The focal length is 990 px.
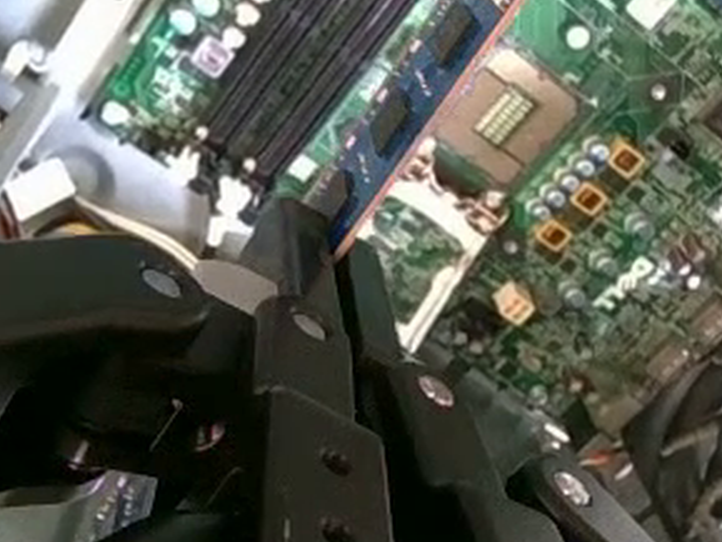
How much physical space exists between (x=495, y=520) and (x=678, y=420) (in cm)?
26.3

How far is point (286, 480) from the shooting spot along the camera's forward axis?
0.279ft

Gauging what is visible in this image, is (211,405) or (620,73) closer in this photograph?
(211,405)

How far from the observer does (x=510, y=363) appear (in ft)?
1.32

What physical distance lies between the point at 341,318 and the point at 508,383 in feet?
0.94

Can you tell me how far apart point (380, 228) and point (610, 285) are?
9.3 centimetres

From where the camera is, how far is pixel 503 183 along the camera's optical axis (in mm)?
365

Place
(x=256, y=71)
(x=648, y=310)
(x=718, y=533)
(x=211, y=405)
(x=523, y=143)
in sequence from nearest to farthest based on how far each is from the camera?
(x=211, y=405) < (x=718, y=533) < (x=256, y=71) < (x=523, y=143) < (x=648, y=310)

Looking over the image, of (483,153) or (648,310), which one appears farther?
(648,310)

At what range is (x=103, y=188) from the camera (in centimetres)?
36.6

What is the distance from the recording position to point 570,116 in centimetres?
35.3

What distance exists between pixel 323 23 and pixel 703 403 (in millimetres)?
178

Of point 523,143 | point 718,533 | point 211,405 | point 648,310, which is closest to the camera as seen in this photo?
point 211,405

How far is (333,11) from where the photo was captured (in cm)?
32.7

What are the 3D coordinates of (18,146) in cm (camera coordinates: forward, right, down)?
(28.5, -10.1, -3.7)

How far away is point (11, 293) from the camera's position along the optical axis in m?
0.09

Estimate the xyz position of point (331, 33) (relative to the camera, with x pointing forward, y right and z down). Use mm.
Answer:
(333, -10, -79)

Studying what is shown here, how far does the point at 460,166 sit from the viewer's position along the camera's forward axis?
14.21 inches

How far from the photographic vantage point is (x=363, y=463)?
9.4cm

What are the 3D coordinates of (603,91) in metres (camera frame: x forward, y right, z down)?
(0.352, 0.083, -0.062)

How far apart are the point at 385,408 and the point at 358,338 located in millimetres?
15

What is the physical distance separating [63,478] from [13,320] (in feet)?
0.08

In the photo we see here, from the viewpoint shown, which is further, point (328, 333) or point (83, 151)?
point (83, 151)
